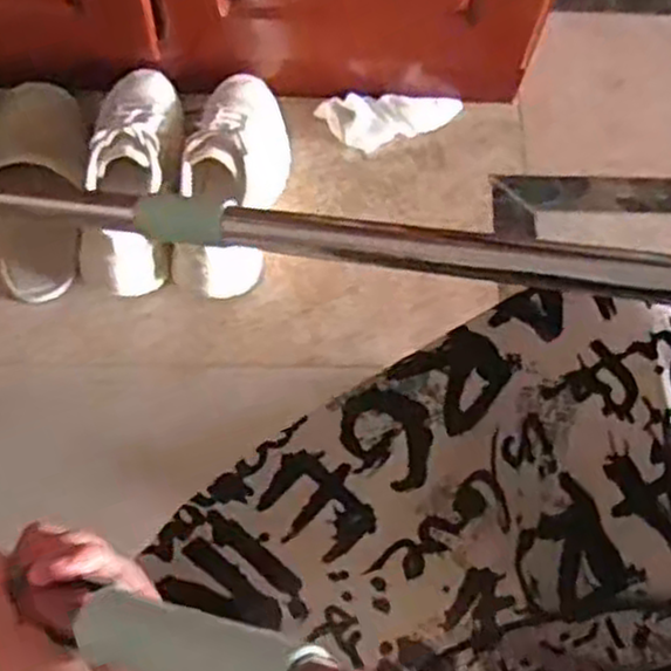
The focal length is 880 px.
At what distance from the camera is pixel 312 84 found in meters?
1.155

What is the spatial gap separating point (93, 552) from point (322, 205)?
74.3 cm

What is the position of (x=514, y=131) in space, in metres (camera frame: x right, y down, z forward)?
(0.231, -0.261, 1.160)

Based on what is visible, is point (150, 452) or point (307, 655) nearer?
point (307, 655)

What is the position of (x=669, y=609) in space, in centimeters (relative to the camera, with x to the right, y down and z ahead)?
(16.2, 13.3, 42.0)

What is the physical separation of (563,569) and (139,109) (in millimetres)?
715

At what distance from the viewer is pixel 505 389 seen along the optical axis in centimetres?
49.9

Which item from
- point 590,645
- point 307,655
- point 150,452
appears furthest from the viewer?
point 150,452

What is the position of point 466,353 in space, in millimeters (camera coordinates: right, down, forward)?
(77, 11, 517)

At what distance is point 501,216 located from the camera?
1103 millimetres

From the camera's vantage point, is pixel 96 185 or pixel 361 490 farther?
pixel 96 185

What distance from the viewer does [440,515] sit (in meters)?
0.538

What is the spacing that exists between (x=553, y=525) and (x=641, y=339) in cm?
10.8

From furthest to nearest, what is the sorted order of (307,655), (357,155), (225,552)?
1. (357,155)
2. (225,552)
3. (307,655)

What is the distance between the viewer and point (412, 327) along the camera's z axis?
1034 mm

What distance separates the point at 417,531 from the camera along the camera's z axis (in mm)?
543

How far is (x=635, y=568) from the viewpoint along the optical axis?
0.431 m

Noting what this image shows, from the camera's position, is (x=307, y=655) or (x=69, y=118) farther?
(x=69, y=118)

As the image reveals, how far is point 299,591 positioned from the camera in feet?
1.800

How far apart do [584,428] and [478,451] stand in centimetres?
8.2

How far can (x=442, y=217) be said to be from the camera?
106.1 centimetres

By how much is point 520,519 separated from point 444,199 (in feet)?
2.020

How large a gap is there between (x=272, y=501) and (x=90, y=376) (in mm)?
483
